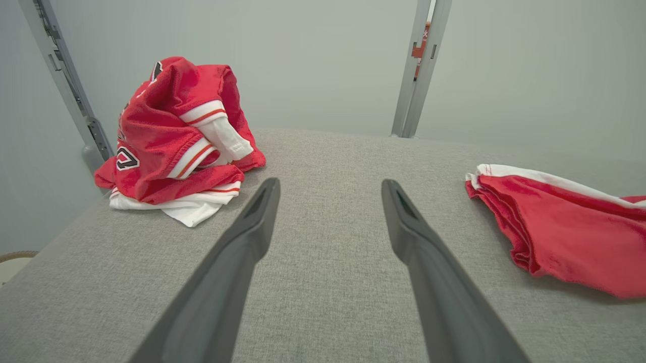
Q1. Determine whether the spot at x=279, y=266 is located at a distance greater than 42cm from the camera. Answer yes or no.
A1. No.

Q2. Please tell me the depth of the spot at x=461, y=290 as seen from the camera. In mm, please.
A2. 60mm.

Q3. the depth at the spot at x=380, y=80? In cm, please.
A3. 69.1cm.

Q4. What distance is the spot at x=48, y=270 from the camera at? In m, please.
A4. 0.206m.

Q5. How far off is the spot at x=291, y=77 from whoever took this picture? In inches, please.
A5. 27.4in.

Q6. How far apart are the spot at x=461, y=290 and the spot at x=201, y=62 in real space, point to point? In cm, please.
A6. 80.0cm.

